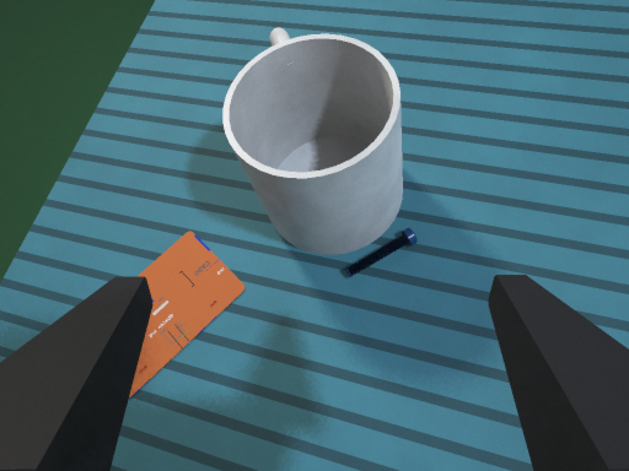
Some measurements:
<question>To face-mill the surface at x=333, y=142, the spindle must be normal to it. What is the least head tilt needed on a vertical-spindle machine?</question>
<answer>1°</answer>
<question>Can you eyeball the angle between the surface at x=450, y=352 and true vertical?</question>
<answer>90°</answer>
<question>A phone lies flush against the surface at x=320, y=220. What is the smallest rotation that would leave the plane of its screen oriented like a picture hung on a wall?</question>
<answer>0°</answer>
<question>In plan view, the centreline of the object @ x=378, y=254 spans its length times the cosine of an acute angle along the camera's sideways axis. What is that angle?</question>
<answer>29°</answer>
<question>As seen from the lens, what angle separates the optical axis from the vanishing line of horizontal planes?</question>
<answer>63°</answer>
